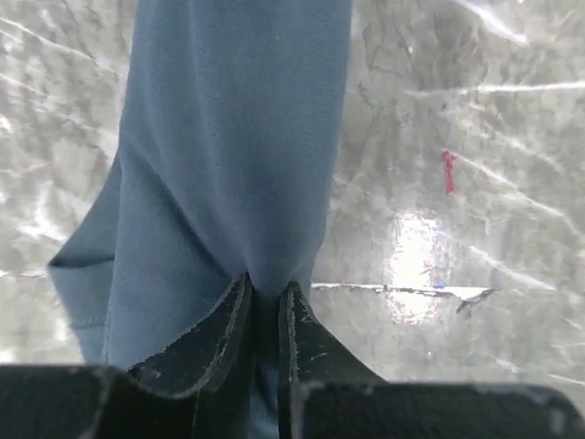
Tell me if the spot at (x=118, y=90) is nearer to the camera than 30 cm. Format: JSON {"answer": true}
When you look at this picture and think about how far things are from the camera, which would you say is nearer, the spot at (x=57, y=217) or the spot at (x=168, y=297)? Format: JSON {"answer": "spot at (x=168, y=297)"}
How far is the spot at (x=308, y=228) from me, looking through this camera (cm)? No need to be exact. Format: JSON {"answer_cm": 14}
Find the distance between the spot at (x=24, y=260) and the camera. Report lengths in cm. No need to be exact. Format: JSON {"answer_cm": 19}
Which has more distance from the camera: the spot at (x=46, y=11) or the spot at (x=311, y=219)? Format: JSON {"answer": "spot at (x=46, y=11)"}
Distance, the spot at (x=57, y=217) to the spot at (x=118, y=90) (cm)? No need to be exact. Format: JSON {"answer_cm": 6}
